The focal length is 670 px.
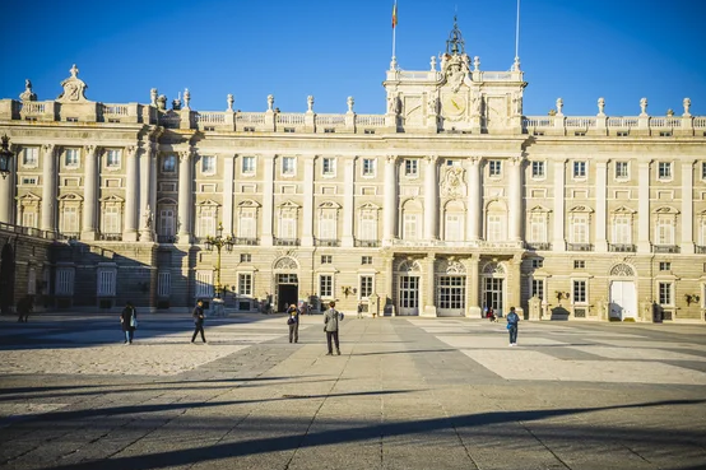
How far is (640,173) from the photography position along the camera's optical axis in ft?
189

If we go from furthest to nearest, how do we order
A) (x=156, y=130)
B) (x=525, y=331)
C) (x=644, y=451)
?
(x=156, y=130), (x=525, y=331), (x=644, y=451)

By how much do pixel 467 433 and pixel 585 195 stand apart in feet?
171

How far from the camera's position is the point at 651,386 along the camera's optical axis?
49.0 ft

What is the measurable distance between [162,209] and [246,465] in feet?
173

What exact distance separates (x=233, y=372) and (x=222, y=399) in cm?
401

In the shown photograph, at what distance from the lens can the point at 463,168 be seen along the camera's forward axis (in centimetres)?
5808

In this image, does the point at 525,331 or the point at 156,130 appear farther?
the point at 156,130

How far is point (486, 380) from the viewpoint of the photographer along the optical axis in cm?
1562

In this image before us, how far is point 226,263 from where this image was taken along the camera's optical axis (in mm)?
57757

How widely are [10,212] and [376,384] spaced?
166ft

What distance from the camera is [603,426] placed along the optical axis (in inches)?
412

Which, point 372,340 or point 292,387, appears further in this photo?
point 372,340

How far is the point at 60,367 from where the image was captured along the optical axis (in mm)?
16633

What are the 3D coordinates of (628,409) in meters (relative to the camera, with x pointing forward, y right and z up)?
(11.97, 4.95, -3.13)

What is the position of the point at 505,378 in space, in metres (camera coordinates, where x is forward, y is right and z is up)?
(15.88, 3.62, -3.43)

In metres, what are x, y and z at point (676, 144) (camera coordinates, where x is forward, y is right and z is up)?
(57.50, 27.78, 7.78)

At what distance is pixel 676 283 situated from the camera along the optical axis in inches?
2232

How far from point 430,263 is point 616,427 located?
4566 centimetres

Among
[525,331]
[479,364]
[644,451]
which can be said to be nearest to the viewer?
[644,451]

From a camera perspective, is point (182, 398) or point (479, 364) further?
point (479, 364)

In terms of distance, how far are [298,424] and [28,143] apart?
176ft

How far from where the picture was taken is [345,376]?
52.4 feet
